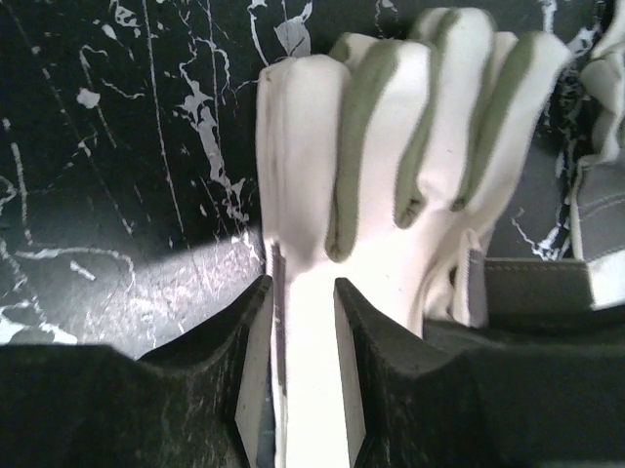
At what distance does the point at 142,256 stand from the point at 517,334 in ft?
0.55

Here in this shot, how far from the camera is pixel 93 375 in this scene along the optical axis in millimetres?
33

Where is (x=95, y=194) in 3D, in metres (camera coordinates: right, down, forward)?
(-0.078, -0.016, 0.142)

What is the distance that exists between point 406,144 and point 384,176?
1.4cm

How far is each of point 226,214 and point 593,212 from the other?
25.0 cm

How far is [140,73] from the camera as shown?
0.442 feet

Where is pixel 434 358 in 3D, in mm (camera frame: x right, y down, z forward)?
(24, 23, 72)

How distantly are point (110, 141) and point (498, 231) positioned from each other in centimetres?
22.0

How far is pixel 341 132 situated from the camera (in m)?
0.14

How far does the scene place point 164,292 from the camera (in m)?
0.17

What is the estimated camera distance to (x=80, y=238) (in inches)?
5.70

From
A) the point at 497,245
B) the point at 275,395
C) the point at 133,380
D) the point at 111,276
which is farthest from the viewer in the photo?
the point at 497,245

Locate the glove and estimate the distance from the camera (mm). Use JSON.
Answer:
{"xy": [391, 146], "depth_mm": 140}

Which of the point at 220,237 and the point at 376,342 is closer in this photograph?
the point at 376,342

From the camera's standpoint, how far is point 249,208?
0.17 meters

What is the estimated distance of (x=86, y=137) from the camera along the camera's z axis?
13.5 centimetres

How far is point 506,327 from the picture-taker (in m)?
0.18

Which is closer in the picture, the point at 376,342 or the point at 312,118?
the point at 376,342
